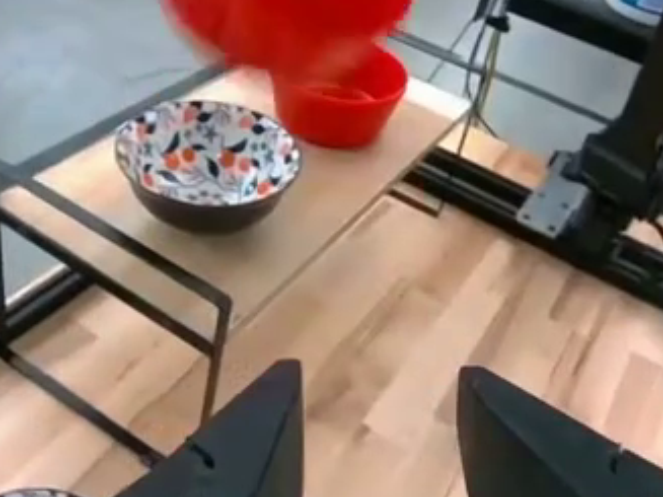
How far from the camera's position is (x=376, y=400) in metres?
0.56

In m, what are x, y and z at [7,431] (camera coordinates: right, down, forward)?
(-0.244, 0.137, 0.483)

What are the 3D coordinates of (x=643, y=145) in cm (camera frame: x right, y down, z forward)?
(28.5, -9.4, 60.3)

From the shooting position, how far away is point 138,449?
1.614ft

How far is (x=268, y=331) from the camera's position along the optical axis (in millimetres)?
601

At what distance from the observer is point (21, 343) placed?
548 mm

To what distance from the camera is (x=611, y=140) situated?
2.041 ft

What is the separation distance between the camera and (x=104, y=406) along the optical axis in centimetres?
51.5

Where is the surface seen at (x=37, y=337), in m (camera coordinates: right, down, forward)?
(-0.251, 0.076, 0.555)

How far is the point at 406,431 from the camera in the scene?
1.787ft

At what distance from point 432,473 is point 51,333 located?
343mm

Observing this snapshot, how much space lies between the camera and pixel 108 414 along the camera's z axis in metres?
0.51

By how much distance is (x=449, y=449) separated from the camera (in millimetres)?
538
